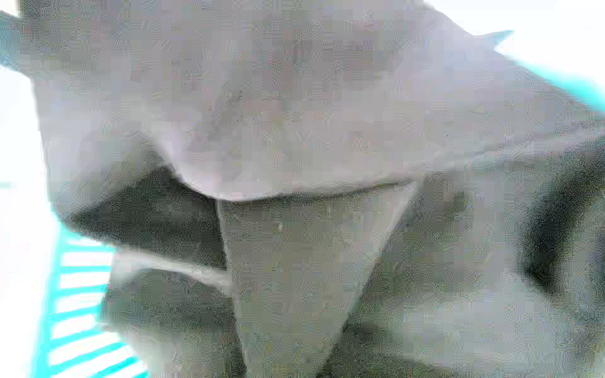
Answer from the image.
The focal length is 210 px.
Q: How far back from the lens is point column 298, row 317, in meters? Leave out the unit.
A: 0.062
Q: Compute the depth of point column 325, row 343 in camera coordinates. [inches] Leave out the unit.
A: 2.4
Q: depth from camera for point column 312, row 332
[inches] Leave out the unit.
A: 2.4
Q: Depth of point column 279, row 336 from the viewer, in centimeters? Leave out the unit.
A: 6.1
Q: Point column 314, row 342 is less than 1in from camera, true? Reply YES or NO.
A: NO.
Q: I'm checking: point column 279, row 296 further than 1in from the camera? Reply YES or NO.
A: YES.
